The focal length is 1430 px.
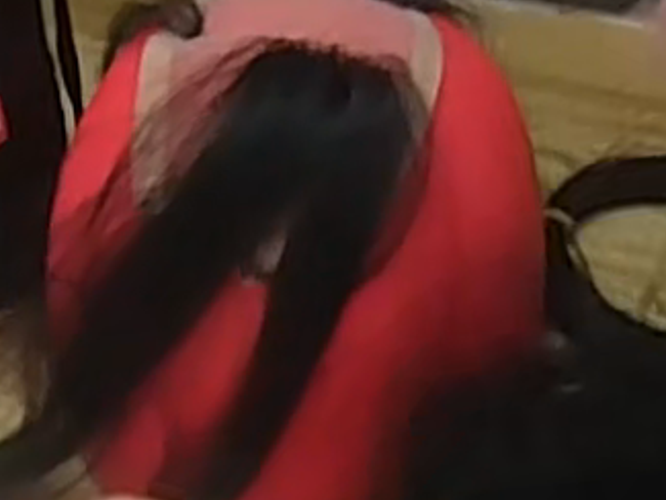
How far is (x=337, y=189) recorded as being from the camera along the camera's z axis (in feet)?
1.32

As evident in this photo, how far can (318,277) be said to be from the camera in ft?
1.33

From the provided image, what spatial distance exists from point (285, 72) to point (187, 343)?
0.08 meters

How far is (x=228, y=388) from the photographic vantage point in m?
0.40

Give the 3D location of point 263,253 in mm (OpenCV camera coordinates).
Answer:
(-19, 1, 399)

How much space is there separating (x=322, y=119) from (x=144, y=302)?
0.07 meters

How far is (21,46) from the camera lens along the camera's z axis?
481 millimetres

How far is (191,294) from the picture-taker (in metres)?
0.40

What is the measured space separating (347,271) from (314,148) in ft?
0.12

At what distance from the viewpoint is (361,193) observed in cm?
40.6

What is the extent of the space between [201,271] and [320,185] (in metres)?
0.04

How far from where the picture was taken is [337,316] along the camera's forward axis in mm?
408

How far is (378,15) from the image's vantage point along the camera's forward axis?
0.44 metres

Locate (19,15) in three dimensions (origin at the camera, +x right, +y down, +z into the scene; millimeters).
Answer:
(-106, -79, 475)

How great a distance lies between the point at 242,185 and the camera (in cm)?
39.5

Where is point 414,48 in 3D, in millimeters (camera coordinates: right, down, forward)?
(24, -60, 431)
